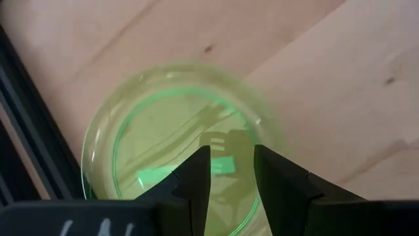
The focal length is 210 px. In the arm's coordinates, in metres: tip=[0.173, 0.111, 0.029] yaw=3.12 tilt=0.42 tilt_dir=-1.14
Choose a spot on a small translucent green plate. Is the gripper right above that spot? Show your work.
Small translucent green plate: at (176, 144)
Going straight down, the gripper lands at: (237, 148)
Error right in the picture ≈ -0.047 m
Error up in the picture ≈ 0.002 m
Picture right, in the arm's axes = (cos(yaw), sin(yaw)) = (cos(3.12), sin(3.12)) = (-1.000, 0.022)
Picture up, in the arm's axes = (-sin(yaw), cos(yaw)) = (-0.022, -1.000)
Move = error right * picture right + error up * picture up = -0.047 * (-1.000, 0.022) + 0.002 * (-0.022, -1.000) = (0.047, -0.003) m
Goal = tip + move = (0.173, 0.111) + (0.047, -0.003) = (0.220, 0.108) m
Distance to move = sqrt(0.047^2 + (-0.003)^2) = 0.047 m
Lined up (within 0.02 m)? 0.047 >= 0.02, so no
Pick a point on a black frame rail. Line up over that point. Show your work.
Black frame rail: at (40, 145)
Going straight down, the gripper lands at: (237, 148)
Error right in the picture ≈ -0.164 m
Error up in the picture ≈ -0.001 m
Picture right, in the arm's axes = (cos(yaw), sin(yaw)) = (cos(3.12), sin(3.12)) = (-1.000, 0.022)
Picture up, in the arm's axes = (-sin(yaw), cos(yaw)) = (-0.022, -1.000)
Move = error right * picture right + error up * picture up = -0.164 * (-1.000, 0.022) + (-0.001) * (-0.022, -1.000) = (0.164, -0.003) m
Goal = tip + move = (0.173, 0.111) + (0.164, -0.003) = (0.337, 0.108) m
Distance to move = sqrt(0.164^2 + (-0.003)^2) = 0.164 m
Lined up to begin with (within 0.02 m)? 0.164 >= 0.02, so no
